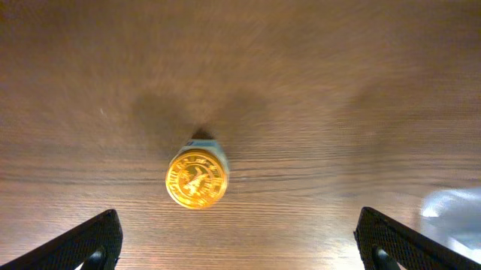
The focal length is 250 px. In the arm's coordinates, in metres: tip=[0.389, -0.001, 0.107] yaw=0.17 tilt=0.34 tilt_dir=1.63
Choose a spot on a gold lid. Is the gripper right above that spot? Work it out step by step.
Gold lid: pixel (196, 180)
Where the gripper would land: (235, 157)
Gap right in the image ≈ -0.026 m
Gap up in the image ≈ -0.005 m
Image right, in the arm's axes = (cos(yaw), sin(yaw)) = (cos(0.17), sin(0.17)) = (0.986, 0.169)
Image up, in the arm's axes = (-sin(yaw), cos(yaw)) = (-0.169, 0.986)
Move = gap right × image right + gap up × image up = -0.026 × (0.986, 0.169) + (-0.005) × (-0.169, 0.986) = (-0.025, -0.009) m
Goal = tip + move = (0.389, -0.001) + (-0.025, -0.009) = (0.364, -0.010) m
Distance to move = √((-0.025)² + (-0.009)²) = 0.027 m
Lined up (within 0.02 m)? 0.027 ≥ 0.02, so no
